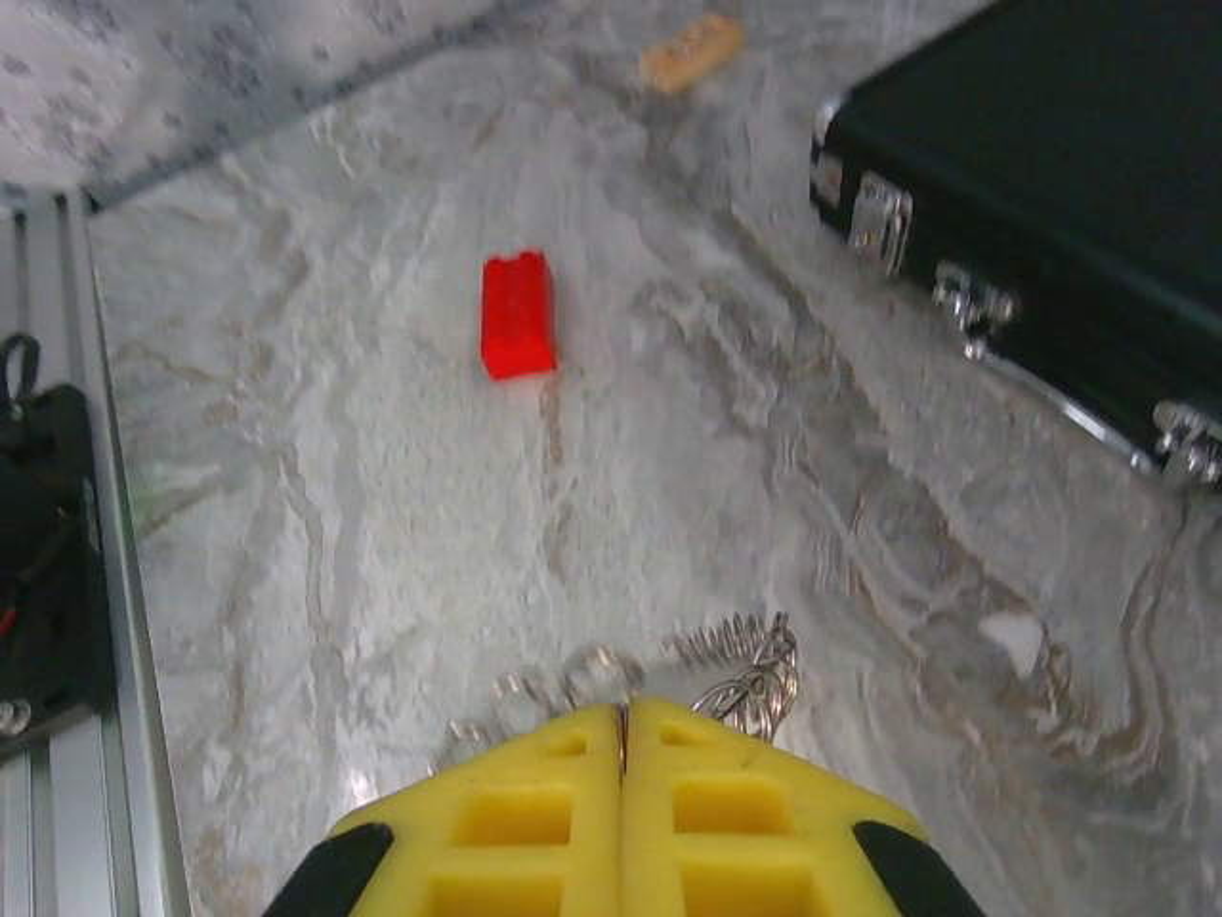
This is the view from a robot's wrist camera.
From the camera's view, can you rule out the metal strip @ 90,849 being to the right of the red block @ 516,329? Yes.
If the arm is centered on the metal strip @ 90,849 and needs to be centered on the red block @ 516,329, does it move right or left in the camera view? Right.
